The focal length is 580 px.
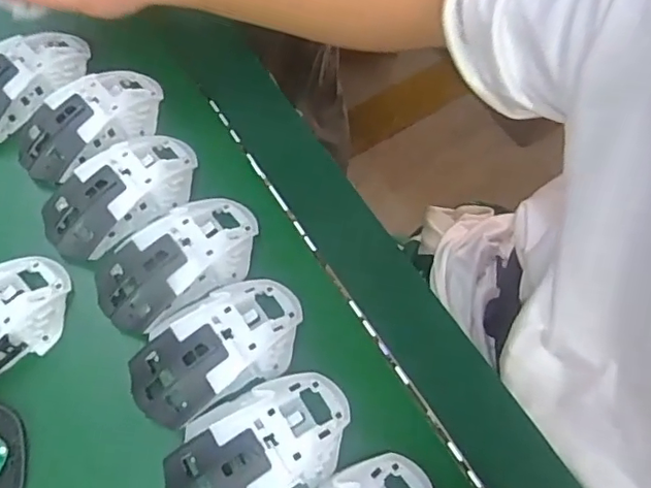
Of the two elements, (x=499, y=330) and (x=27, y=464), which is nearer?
(x=27, y=464)

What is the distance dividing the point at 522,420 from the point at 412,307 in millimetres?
98

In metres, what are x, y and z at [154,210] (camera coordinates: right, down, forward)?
(-0.123, -0.024, 0.411)

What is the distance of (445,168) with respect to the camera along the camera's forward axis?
1.23 meters

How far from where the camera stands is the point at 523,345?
0.41 meters

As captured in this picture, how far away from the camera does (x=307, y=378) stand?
0.37m

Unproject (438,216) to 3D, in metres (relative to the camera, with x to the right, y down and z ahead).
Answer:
(0.107, -0.027, 0.554)

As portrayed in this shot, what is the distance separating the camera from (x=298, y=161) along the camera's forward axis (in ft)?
1.47

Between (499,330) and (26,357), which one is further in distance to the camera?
(499,330)

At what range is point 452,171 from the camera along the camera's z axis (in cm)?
122.3

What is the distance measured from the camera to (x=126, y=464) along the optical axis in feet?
1.14

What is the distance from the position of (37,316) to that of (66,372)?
0.137ft

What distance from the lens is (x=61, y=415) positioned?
363 mm

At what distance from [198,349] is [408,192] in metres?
0.94

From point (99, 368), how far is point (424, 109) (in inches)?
41.64

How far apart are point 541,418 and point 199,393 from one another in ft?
0.74

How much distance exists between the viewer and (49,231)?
0.39 meters

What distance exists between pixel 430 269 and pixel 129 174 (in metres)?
0.27

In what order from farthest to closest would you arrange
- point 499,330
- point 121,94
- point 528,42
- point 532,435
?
point 499,330
point 121,94
point 532,435
point 528,42

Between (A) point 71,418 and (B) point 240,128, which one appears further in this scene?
(B) point 240,128

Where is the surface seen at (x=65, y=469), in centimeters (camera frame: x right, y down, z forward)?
(-15.9, 13.8, 34.9)

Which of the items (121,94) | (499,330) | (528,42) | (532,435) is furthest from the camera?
(499,330)

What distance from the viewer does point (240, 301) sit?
370mm
